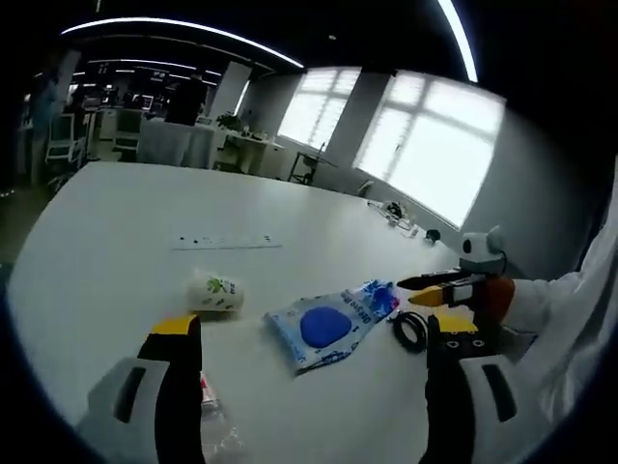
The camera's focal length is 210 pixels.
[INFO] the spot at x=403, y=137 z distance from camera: 233 centimetres
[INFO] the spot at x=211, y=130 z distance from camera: 97 centimetres
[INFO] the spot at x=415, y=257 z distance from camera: 90 centimetres
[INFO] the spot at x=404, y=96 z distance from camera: 224 centimetres
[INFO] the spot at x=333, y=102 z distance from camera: 318 centimetres
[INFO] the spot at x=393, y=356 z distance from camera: 32 centimetres
